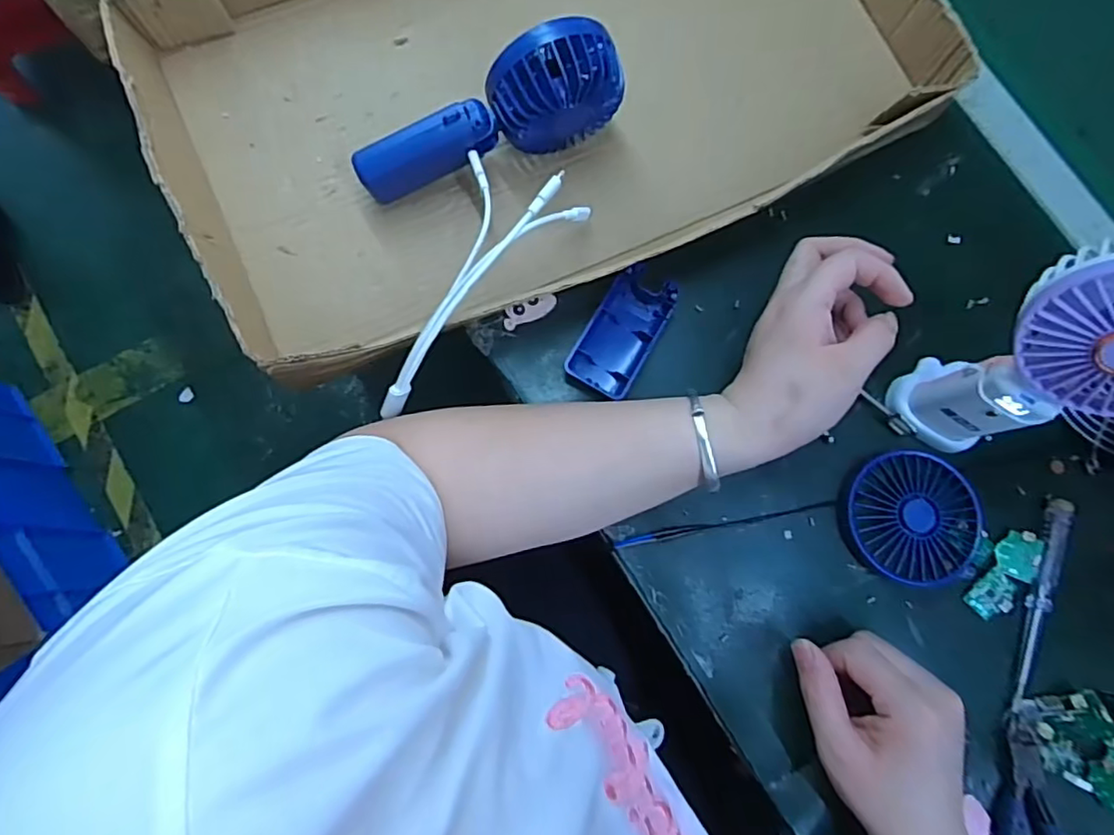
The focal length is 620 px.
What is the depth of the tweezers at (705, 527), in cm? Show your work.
Edge pixels: (613, 544), (834, 501)
Actual span across the line of sight ≈ 15.1 cm
Span in the image = √((834 - 613)² + (544 - 501)²) = 225 px
Depth = focal length · actual span / span in the image = 620 · 15.1 / 225 = 41.6 cm
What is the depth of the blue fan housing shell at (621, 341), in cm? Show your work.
Edge pixels: (667, 281), (602, 396)
Actual span across the line of sight ≈ 9.1 cm
Span in the image = √((667 - 602)² + (396 - 281)²) = 132 px
Depth = focal length · actual span / span in the image = 620 · 9.1 / 132 = 42.7 cm
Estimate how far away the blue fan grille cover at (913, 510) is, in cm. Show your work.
Edge pixels: (840, 519), (983, 519)
Actual span across the line of sight ≈ 9.6 cm
Span in the image = 983 - 840 = 143 px
Depth = focal length · actual span / span in the image = 620 · 9.6 / 143 = 41.6 cm
